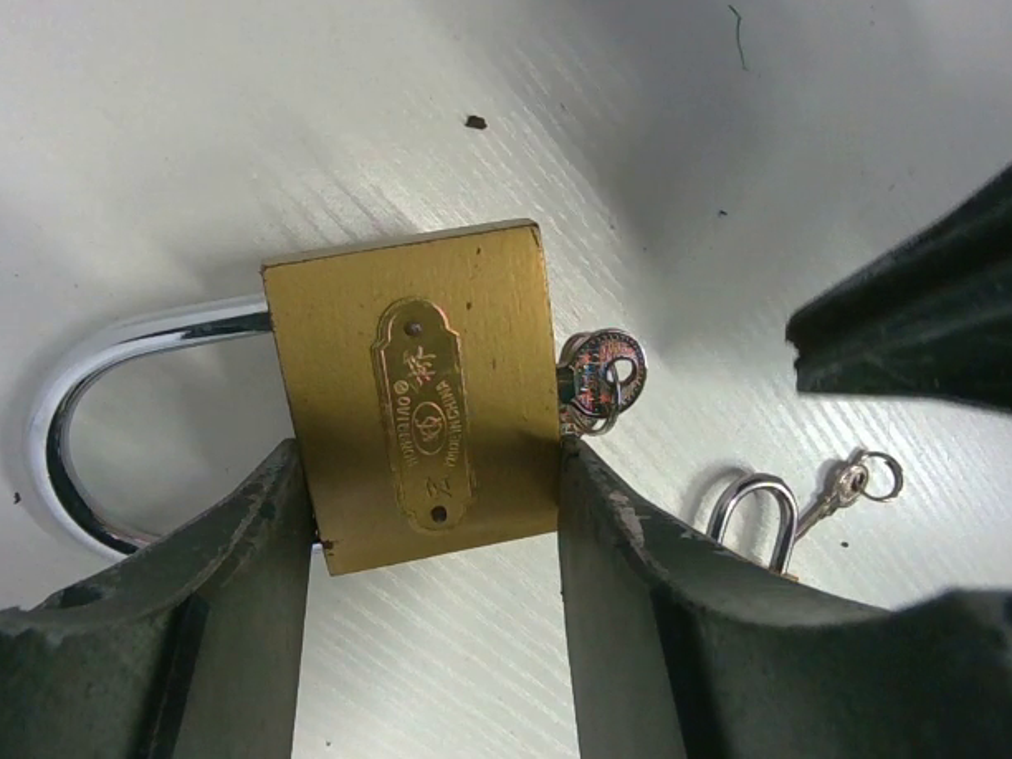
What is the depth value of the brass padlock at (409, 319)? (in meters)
0.126 meters
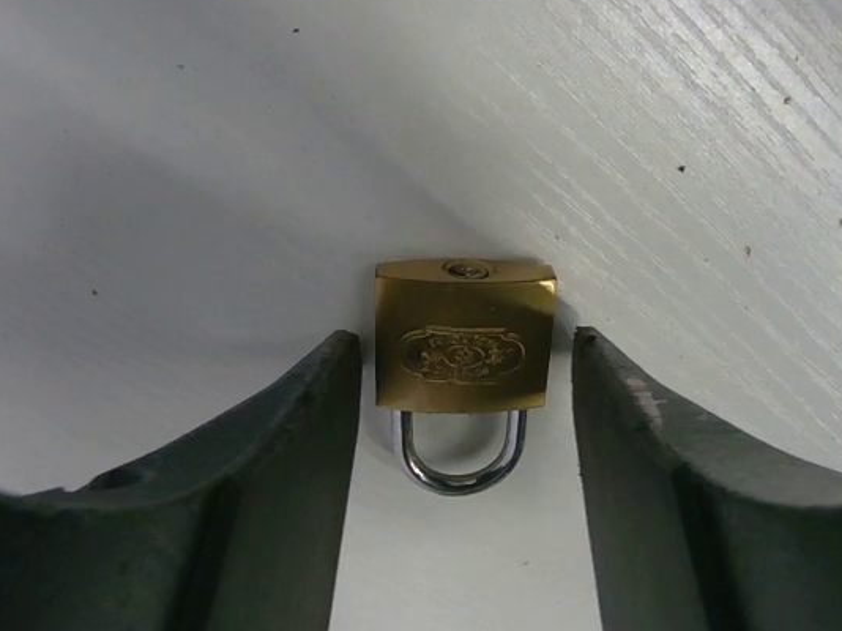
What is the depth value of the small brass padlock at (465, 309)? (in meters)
0.138 meters
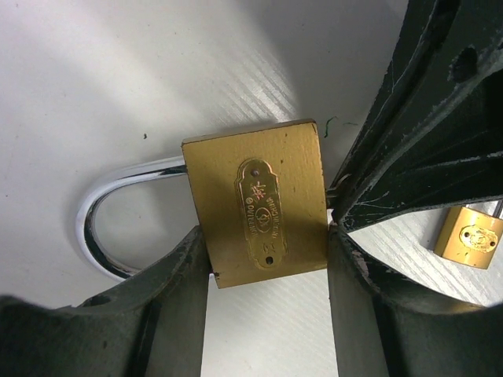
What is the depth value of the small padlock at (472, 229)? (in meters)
0.187 meters
